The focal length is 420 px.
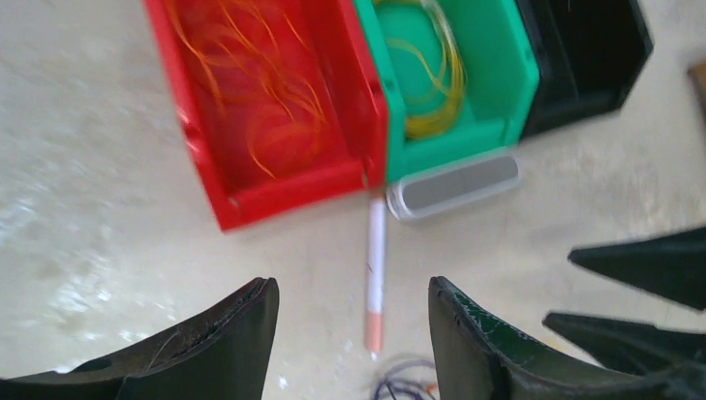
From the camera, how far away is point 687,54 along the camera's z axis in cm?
44.8

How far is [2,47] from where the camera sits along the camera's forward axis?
0.290 m

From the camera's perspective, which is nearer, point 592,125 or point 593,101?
point 593,101

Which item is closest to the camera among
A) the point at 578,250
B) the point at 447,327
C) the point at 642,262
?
the point at 447,327

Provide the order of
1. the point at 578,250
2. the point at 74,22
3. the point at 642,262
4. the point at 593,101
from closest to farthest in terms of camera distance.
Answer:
1. the point at 642,262
2. the point at 578,250
3. the point at 74,22
4. the point at 593,101

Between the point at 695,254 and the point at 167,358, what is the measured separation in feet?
0.756

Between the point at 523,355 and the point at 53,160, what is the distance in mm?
320

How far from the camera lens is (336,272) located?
323mm

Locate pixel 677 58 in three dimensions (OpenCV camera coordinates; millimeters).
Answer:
(358, -156, 443)

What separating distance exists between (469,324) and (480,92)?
0.967 ft

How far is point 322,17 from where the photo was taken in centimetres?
30.3

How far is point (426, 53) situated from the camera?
363 mm

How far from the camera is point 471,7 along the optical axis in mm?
333

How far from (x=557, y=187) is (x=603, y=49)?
128 mm

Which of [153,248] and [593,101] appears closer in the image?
[153,248]

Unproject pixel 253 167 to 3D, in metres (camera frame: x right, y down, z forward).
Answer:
(-0.074, -0.024, 0.315)

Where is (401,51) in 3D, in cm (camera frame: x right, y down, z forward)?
(4.2, -12.6, 35.7)

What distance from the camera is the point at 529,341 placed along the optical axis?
0.281ft

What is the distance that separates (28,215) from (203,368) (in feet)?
0.885

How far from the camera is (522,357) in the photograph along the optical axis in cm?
7.5

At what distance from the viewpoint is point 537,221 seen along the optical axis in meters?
0.373

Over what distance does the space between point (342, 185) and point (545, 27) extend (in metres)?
0.274

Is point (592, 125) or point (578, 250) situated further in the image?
point (592, 125)
